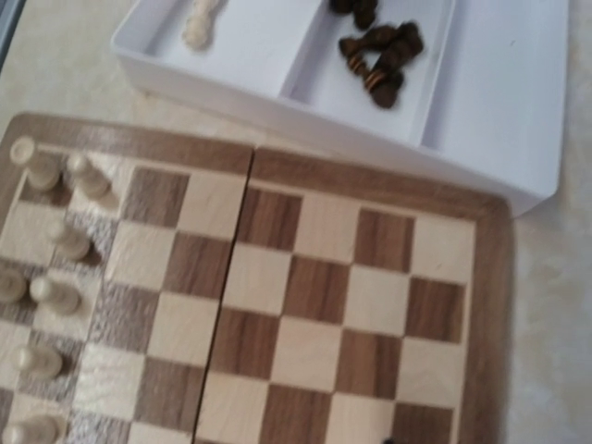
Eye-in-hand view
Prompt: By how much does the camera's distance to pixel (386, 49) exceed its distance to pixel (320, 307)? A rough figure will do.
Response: 73mm.

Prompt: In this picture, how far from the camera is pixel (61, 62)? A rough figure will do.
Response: 286mm.

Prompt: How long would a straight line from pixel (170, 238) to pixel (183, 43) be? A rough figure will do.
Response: 141mm.

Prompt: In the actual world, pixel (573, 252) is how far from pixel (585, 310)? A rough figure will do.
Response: 37mm.

